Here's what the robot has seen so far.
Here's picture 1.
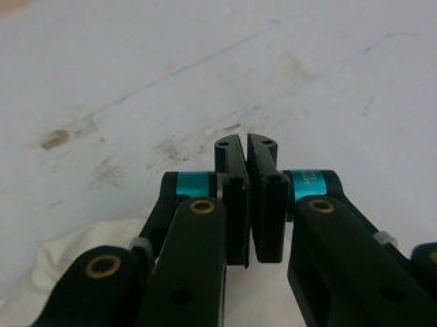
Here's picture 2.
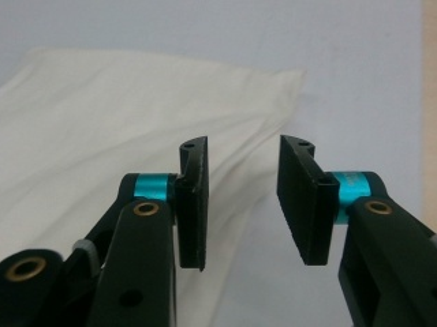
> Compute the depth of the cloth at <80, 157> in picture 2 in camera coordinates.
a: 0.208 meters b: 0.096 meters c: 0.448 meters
a
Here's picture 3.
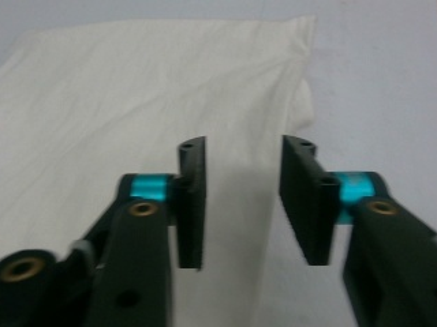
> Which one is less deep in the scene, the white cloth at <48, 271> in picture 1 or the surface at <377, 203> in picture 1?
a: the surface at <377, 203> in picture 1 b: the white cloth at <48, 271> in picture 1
b
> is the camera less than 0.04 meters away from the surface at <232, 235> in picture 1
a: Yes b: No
b
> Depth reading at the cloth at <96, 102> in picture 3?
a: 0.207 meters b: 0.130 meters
a
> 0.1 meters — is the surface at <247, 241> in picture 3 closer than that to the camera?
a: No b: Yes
a
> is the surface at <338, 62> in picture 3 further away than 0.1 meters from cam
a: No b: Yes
b
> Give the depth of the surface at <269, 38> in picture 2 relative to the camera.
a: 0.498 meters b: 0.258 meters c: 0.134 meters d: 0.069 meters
b
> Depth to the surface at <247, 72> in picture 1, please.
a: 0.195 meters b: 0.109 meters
a
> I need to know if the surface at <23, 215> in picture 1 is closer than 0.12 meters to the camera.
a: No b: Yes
a
